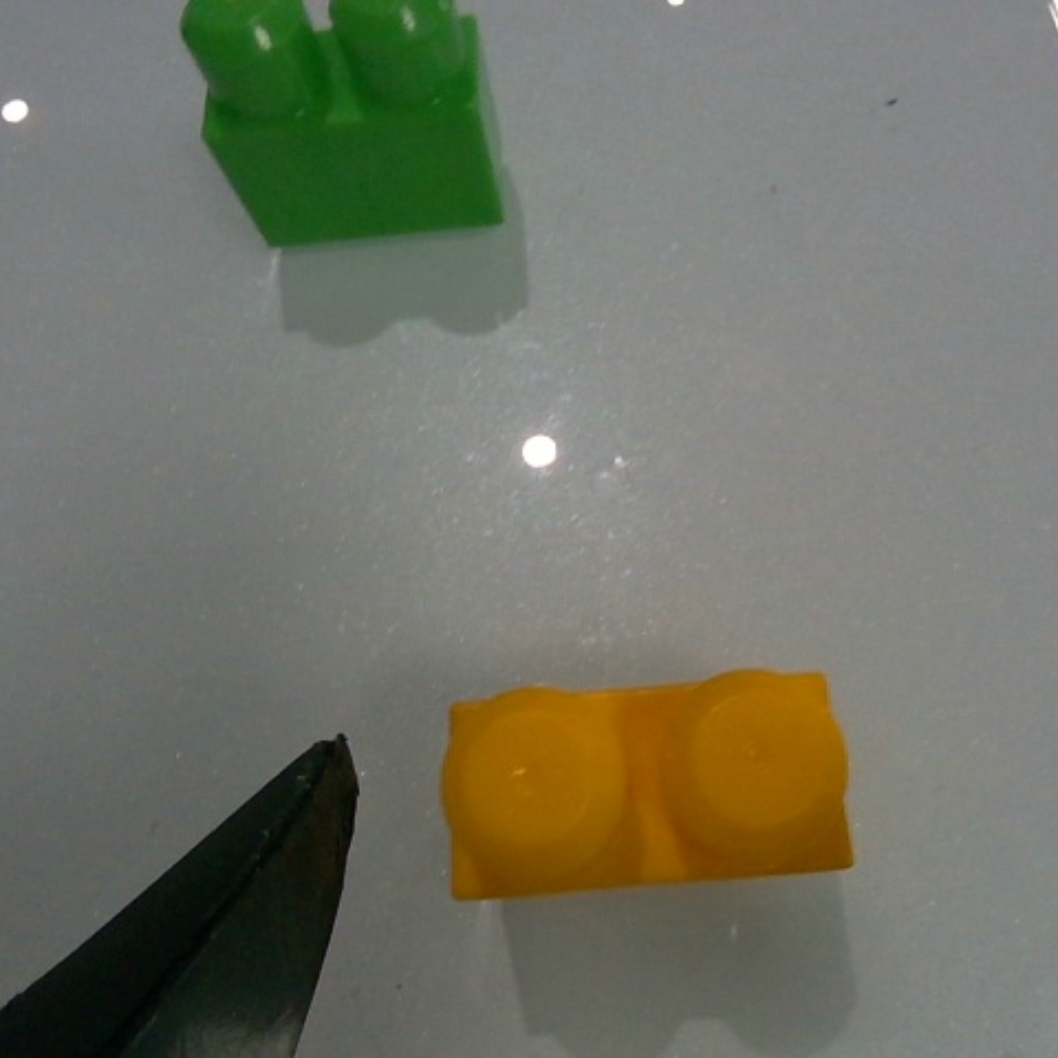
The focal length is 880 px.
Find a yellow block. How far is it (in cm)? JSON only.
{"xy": [651, 785], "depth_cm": 13.7}
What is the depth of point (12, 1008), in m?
0.063
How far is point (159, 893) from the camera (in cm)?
7.4
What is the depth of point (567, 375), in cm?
22.9
